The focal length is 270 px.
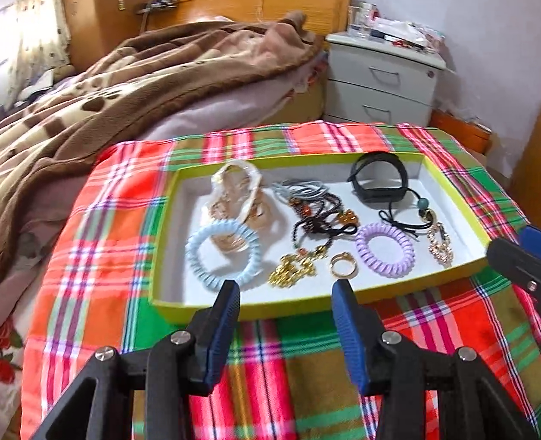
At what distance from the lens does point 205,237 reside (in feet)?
0.609

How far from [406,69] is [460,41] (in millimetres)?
547

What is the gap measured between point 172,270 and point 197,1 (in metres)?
1.739

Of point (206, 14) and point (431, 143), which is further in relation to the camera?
point (206, 14)

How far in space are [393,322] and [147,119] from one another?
50.7 centimetres

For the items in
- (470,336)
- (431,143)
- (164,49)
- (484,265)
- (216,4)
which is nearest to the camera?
(470,336)

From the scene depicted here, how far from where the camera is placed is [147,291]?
0.192 m

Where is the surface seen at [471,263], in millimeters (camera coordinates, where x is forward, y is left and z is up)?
(164, -158, -35)

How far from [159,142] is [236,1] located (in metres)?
1.318

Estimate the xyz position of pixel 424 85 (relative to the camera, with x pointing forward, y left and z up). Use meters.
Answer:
(0.661, -0.487, 0.431)

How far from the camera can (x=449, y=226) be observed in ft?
0.750

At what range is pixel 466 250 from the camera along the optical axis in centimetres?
20.4

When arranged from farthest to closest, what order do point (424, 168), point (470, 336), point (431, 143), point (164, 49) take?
point (164, 49) → point (431, 143) → point (424, 168) → point (470, 336)

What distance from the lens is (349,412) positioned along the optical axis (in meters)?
0.128

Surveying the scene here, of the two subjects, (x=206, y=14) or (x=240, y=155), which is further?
(x=206, y=14)

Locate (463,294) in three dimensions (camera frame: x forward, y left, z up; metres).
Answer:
(0.178, -0.166, -0.065)

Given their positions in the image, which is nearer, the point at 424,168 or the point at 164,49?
the point at 424,168

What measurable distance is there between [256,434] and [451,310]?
172 mm

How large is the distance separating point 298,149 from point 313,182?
58mm

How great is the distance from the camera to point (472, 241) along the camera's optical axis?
196mm

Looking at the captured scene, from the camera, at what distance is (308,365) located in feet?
0.499

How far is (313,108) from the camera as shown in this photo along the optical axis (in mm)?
869

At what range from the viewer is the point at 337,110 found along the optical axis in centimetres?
87.8
